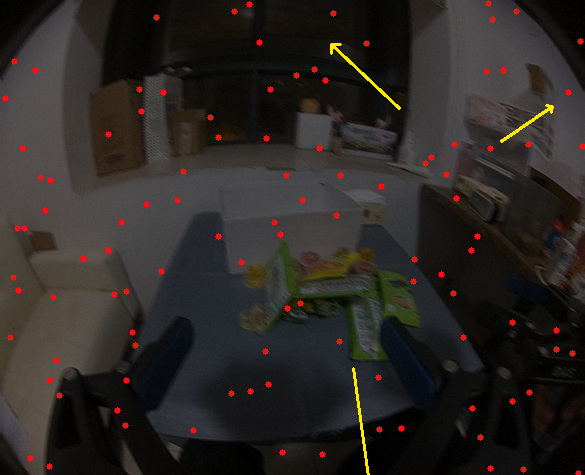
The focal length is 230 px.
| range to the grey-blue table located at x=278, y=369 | 27.7 cm |
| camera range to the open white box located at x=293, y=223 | 40.5 cm |
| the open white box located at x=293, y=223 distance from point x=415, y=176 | 68.9 cm |
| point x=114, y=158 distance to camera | 65.7 cm |
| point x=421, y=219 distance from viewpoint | 85.0 cm |
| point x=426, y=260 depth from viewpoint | 100.6 cm |
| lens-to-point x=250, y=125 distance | 102.1 cm |
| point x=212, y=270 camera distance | 43.6 cm |
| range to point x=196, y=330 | 31.7 cm |
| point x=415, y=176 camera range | 78.3 cm |
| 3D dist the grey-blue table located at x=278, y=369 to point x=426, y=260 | 103.4 cm |
